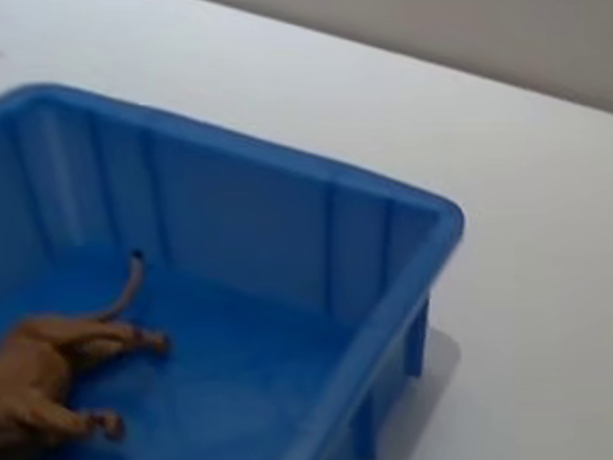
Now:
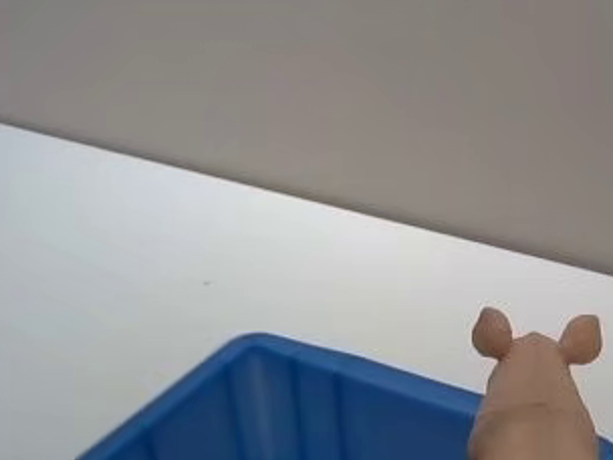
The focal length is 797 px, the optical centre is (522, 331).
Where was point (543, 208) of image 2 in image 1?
out of view
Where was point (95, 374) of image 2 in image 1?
out of view
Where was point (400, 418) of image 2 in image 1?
[220, 180]
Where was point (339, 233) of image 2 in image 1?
[165, 11]
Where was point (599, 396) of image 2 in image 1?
[451, 186]
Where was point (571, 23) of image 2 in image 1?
out of view
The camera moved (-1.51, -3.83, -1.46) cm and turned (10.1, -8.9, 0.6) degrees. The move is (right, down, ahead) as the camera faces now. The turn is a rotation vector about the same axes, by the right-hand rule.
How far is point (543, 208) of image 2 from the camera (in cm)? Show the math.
In image 1: out of view, so can't triangulate
Depth ≈ 57.2 cm
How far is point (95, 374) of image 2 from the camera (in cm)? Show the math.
In image 1: out of view, so can't triangulate
Depth ≈ 44.1 cm
